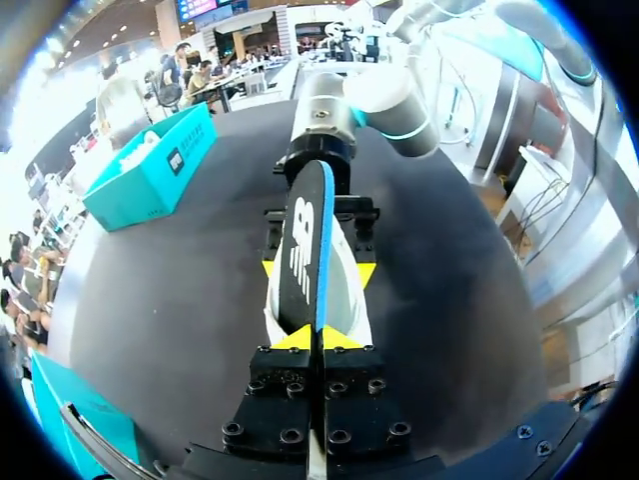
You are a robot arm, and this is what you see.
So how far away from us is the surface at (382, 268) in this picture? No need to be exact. 11 inches.
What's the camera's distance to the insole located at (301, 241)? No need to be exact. 5 inches.
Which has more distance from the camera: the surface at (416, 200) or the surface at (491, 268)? The surface at (416, 200).
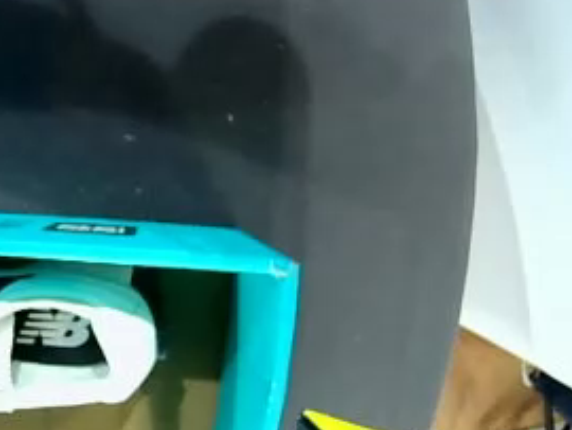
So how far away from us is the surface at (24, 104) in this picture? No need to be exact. 12 inches.
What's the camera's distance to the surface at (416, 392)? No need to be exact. 17 inches.
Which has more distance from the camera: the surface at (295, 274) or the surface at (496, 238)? The surface at (496, 238).
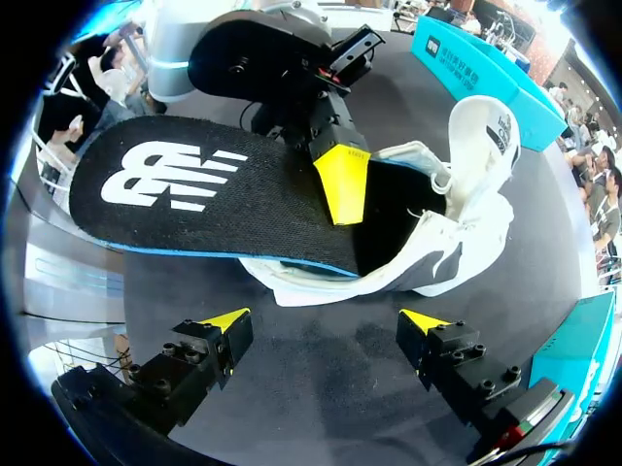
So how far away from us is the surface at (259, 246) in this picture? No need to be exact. 3 inches.
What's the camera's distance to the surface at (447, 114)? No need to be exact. 11 inches.
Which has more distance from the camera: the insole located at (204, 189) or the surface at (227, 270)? The surface at (227, 270).
